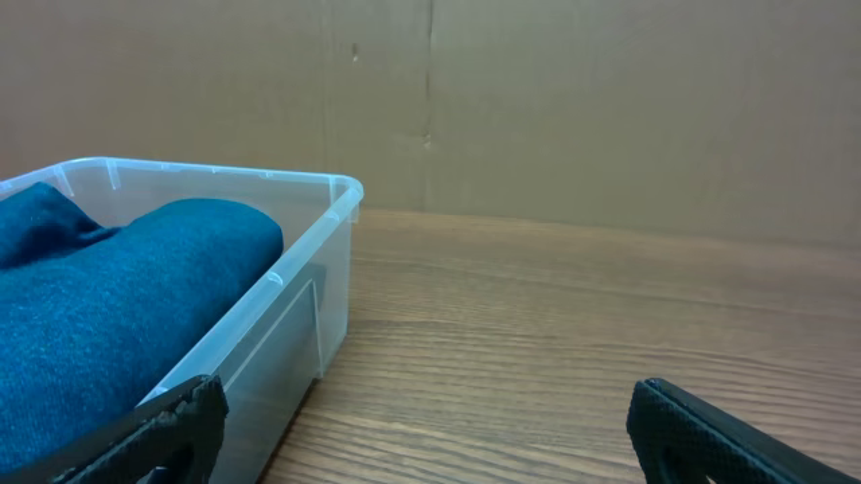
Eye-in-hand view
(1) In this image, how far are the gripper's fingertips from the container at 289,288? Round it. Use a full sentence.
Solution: The straight-line distance between the gripper tips and the container at 289,288 is 6 inches.
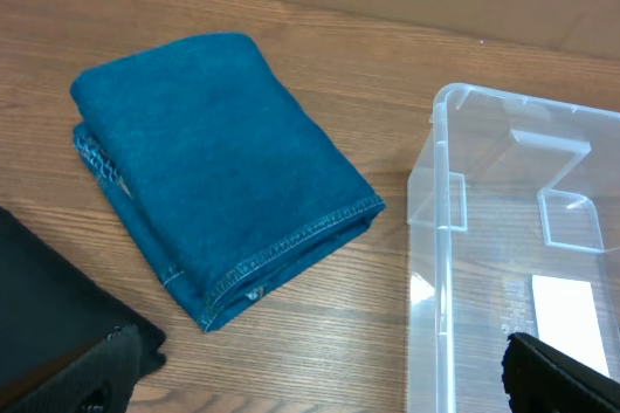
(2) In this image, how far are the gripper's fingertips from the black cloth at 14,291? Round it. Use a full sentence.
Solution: The straight-line distance between the gripper tips and the black cloth at 14,291 is 14 inches.
